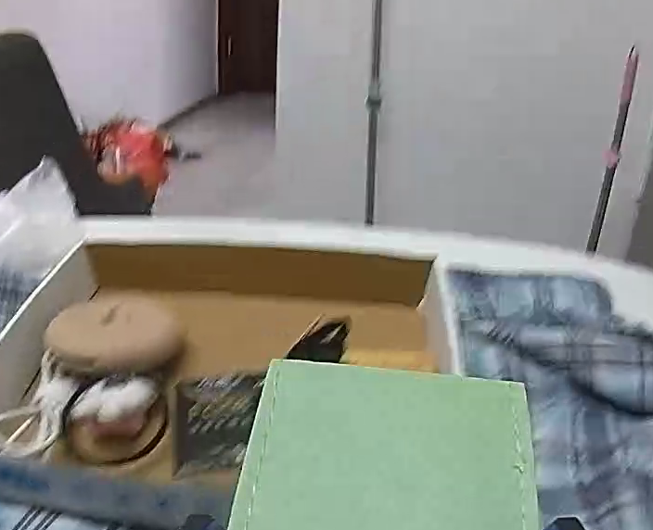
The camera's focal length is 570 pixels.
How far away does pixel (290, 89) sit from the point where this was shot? About 138.2 cm from the camera.
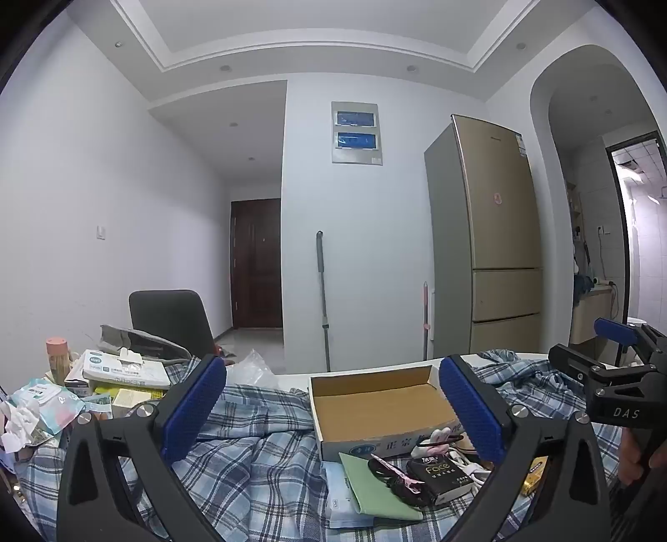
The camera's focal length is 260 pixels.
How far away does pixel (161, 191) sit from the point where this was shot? About 190.8 cm from the camera.
